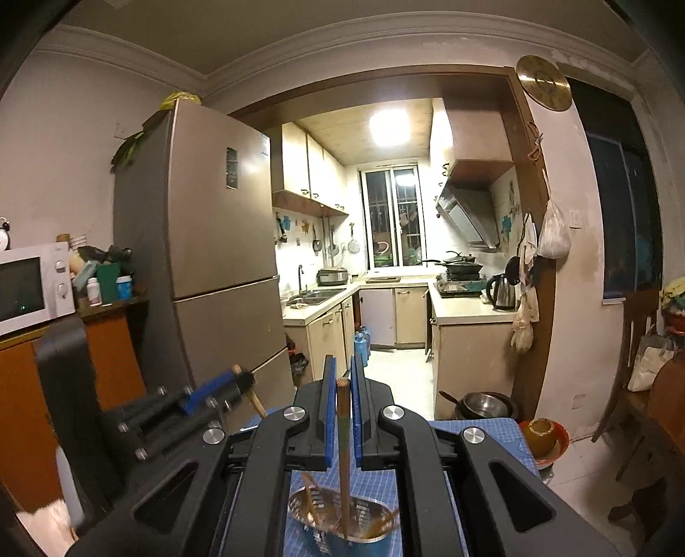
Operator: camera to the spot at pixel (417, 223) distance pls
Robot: approximately 3255 mm
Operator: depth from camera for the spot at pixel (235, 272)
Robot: approximately 940 mm
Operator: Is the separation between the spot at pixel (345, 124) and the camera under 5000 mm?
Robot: yes
